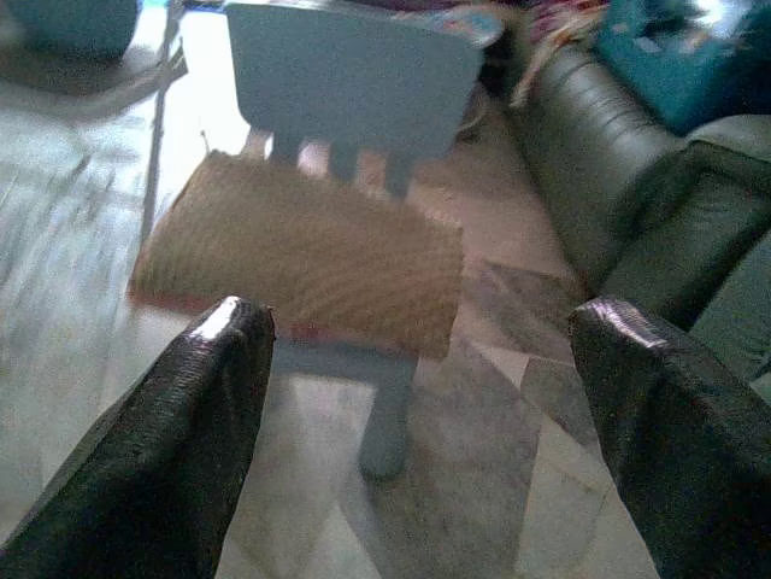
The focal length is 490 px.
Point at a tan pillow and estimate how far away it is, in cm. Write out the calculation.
Position in the image: (302, 256)
Opposite edges: (159, 221), (458, 292)
Size in pixels = √((458 − 159)² + (292 − 221)²) = 307 px
Actual size ≈ 41.2 cm
Distance = focal length × actual size / size in pixels = 490 × 41.2 / 307 = 65.8 cm
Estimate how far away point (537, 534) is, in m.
0.826
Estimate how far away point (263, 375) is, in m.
0.097
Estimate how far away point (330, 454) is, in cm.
87.3
